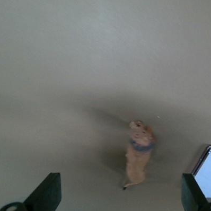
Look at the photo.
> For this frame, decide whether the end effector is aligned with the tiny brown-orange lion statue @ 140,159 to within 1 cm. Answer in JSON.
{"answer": false}
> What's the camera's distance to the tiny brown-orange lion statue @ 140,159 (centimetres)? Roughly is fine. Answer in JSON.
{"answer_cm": 28}
